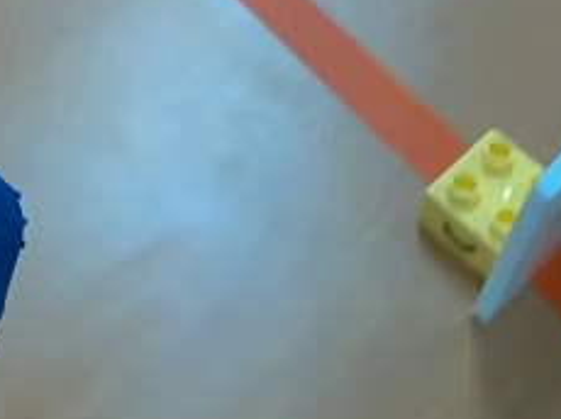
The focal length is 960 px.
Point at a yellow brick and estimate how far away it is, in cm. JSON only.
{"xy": [476, 198], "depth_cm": 27.0}
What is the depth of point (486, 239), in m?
0.267
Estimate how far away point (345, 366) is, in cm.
26.8
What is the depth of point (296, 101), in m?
0.305
